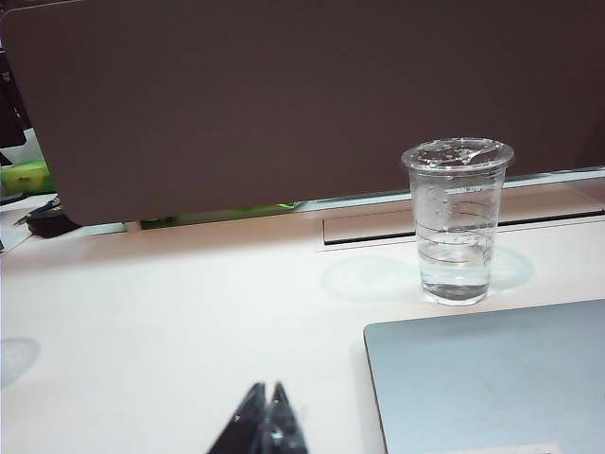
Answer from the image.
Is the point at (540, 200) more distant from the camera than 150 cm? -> No.
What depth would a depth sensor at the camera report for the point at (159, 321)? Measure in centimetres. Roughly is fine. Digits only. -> 46
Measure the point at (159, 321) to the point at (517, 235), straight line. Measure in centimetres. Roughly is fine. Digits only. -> 43
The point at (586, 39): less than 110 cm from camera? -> Yes.
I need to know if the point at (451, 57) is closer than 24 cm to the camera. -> No.
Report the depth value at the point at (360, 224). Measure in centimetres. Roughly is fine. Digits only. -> 63
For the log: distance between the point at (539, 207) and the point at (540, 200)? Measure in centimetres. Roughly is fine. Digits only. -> 3
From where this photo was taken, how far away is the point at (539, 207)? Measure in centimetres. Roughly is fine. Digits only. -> 61
